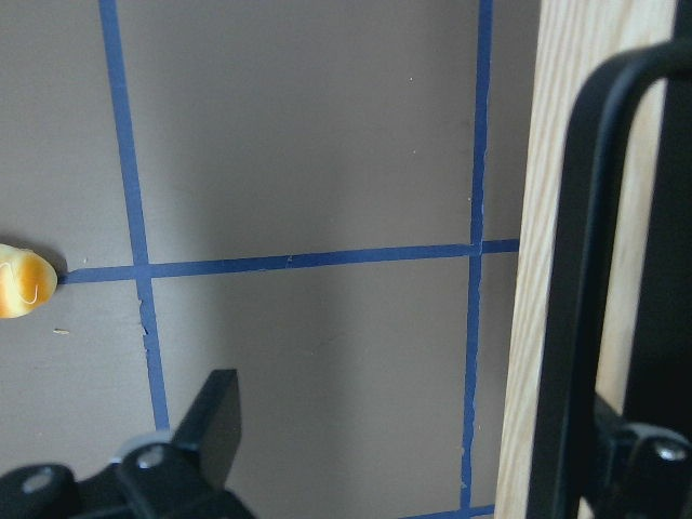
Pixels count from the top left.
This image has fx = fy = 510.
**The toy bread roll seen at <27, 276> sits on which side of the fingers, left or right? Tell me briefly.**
Left, judging by the image.

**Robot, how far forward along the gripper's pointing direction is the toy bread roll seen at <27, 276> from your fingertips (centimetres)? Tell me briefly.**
14.8 cm.

